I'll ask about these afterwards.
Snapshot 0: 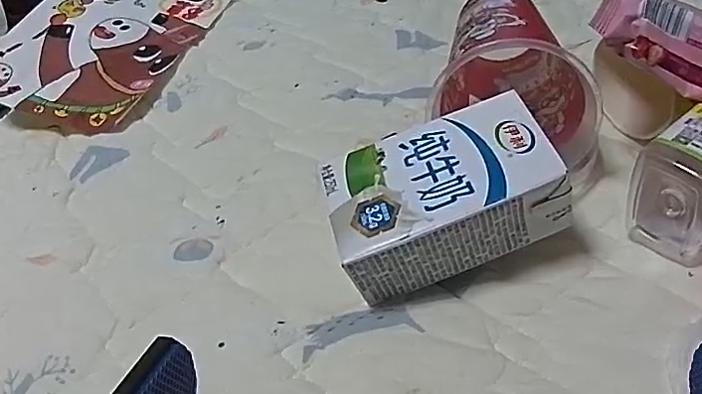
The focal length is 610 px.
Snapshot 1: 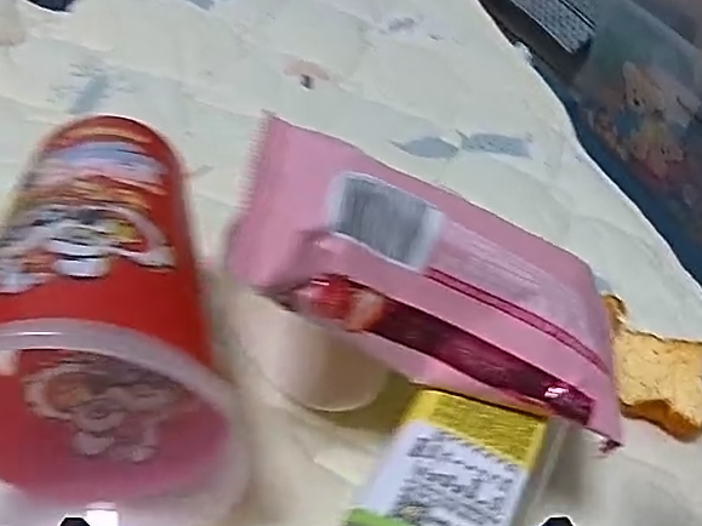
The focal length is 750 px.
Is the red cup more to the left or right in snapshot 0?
Right.

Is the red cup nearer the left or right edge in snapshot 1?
Left.

